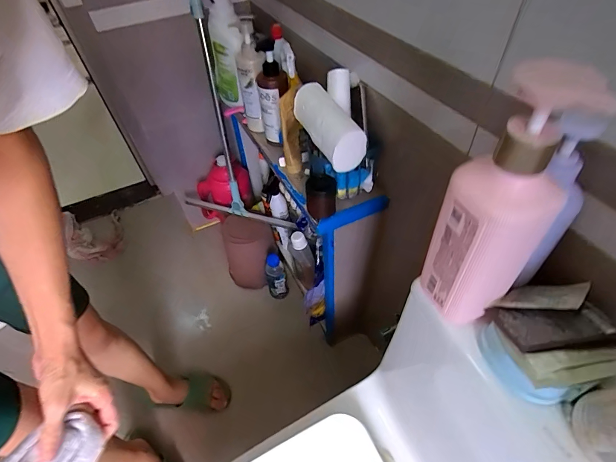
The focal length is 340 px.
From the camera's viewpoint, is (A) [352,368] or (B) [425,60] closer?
(B) [425,60]

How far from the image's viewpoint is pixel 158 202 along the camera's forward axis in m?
1.567

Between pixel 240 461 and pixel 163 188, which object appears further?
pixel 163 188

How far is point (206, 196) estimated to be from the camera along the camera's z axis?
51.45 inches

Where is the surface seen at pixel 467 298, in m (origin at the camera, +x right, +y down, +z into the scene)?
(0.164, 0.070, 0.350)

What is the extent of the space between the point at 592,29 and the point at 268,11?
732 millimetres

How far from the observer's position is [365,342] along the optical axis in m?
1.191

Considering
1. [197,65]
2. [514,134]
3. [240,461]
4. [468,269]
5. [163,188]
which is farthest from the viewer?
[163,188]

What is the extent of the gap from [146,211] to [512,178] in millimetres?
1574

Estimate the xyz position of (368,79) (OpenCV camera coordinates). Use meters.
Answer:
(0.108, -0.270, 0.606)

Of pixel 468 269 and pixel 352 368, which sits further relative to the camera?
pixel 352 368

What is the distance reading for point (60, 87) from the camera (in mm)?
291

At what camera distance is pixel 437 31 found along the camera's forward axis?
44.7 centimetres

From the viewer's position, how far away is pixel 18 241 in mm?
356

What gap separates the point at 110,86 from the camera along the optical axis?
127.7 centimetres

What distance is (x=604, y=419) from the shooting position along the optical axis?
266mm

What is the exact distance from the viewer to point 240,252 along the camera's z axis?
47.47 inches

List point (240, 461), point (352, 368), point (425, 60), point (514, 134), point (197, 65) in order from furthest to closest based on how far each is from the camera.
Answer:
point (352, 368), point (197, 65), point (240, 461), point (425, 60), point (514, 134)

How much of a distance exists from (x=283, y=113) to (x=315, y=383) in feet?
3.203

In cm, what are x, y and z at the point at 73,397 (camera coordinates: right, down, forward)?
(-26.7, 18.9, 38.6)

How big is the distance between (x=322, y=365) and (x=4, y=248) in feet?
3.521

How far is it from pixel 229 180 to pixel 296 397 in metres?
0.812

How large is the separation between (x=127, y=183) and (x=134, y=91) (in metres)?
0.571
